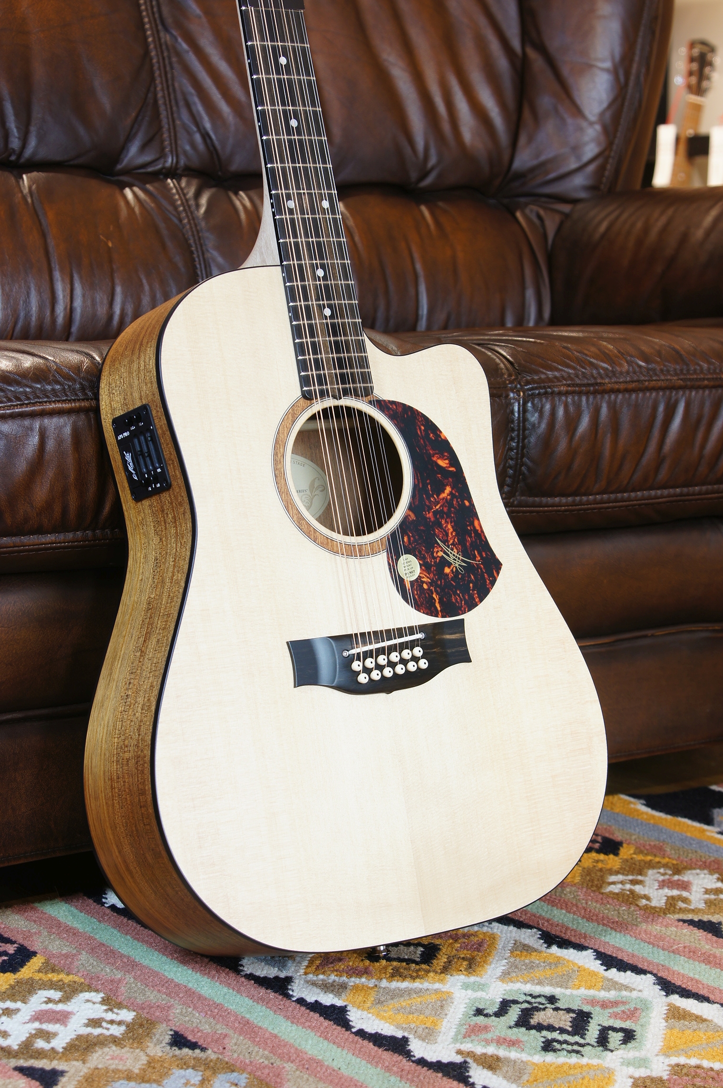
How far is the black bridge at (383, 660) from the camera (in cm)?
167.2
